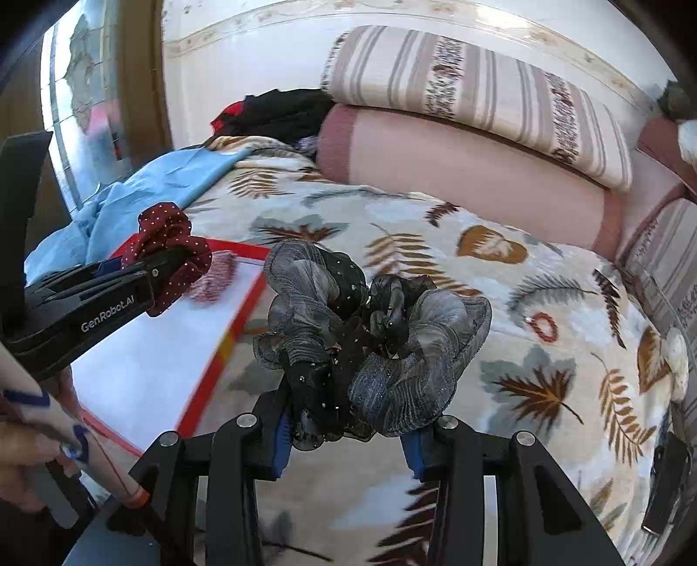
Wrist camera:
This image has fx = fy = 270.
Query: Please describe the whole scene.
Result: A bed with leaf-patterned bedding has pillows along the back, with a light blue cloth and some dark and red clothing on the left. A gripper in the foreground is at a bulky grey and black sheer scrunchie, and another gripper marked GenRobot holds a dark red dotted scrunchie over a white tray or board with a red border. A hand is partly visible at the left edge.
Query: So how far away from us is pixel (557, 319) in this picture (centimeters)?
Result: Around 28.7 centimeters.
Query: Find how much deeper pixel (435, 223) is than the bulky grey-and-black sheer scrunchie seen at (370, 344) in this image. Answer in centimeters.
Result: Around 34.5 centimeters.
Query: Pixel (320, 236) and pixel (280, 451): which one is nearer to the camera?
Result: Pixel (280, 451).
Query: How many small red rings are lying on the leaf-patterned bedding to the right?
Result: One.
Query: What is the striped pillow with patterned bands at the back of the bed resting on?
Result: It is resting on top of a pink pillow or cushion.
